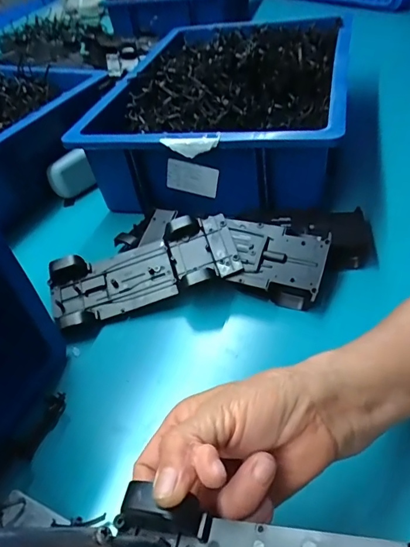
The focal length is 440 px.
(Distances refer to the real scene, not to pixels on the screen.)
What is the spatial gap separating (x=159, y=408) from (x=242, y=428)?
0.158 meters

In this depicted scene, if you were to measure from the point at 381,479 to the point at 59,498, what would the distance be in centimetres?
22.2

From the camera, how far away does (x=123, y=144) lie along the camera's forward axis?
1.592ft

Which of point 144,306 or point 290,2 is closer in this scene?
point 144,306

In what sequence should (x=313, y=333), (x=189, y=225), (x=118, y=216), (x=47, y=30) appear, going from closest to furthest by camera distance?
(x=313, y=333), (x=189, y=225), (x=118, y=216), (x=47, y=30)

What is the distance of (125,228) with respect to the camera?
0.569 meters

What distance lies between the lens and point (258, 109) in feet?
2.044

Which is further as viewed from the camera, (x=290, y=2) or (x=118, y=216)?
(x=290, y=2)

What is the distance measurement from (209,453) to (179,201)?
15.19 inches

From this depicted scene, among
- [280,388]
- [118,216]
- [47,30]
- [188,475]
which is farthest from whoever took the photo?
[47,30]

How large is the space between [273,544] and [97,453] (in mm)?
194

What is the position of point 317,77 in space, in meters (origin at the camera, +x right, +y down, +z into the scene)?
(0.179, -0.313, 0.696)

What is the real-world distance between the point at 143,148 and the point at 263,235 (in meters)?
0.168

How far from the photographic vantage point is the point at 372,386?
0.810 ft

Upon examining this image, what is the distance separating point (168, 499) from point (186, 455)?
0.019 metres

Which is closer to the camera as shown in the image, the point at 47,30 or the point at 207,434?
the point at 207,434

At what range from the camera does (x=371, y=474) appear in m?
0.288

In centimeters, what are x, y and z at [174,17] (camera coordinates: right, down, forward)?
(-7.5, -62.1, 105.8)

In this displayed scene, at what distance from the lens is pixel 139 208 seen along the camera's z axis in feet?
1.812

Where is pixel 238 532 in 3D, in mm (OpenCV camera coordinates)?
(15, 113, 191)

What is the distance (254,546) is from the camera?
7.24 inches

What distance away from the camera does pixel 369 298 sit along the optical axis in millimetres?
426

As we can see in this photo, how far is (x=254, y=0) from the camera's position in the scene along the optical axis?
1.416 metres
